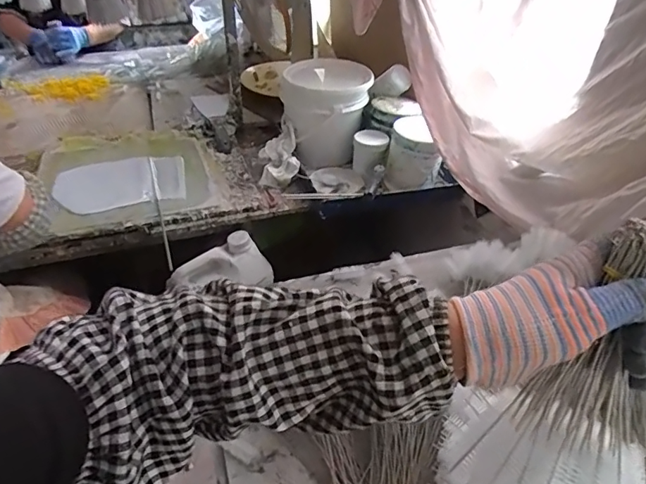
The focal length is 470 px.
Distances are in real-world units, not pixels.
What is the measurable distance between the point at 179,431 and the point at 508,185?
689 millimetres

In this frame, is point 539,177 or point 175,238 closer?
point 539,177

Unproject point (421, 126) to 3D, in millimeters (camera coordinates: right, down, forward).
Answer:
(201, -234, 962)

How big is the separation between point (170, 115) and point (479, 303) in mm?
1162

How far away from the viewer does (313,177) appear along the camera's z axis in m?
0.998

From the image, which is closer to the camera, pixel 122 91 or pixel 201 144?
pixel 201 144

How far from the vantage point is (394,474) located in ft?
1.562

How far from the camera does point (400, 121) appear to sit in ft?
3.127

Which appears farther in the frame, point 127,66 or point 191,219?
point 127,66

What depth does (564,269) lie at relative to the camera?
28.7cm

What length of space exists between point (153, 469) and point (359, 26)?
0.909 m

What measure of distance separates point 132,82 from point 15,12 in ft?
1.097

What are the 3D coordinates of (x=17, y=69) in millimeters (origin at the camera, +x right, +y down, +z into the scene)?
(-901, -508, 1395)

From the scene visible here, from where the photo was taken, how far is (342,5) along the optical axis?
1.337m

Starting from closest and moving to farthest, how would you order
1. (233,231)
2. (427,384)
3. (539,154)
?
(427,384) < (539,154) < (233,231)

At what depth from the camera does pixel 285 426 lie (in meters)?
0.312

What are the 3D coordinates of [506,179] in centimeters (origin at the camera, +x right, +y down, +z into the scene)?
(31.6, -10.7, 81.2)

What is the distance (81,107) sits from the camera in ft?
3.917

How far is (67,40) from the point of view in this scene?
1.410m

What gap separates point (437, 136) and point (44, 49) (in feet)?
4.068

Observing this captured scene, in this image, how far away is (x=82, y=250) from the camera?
0.871 metres

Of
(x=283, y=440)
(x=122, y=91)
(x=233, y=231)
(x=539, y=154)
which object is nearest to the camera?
(x=283, y=440)

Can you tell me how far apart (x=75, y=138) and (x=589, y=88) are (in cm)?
100.5
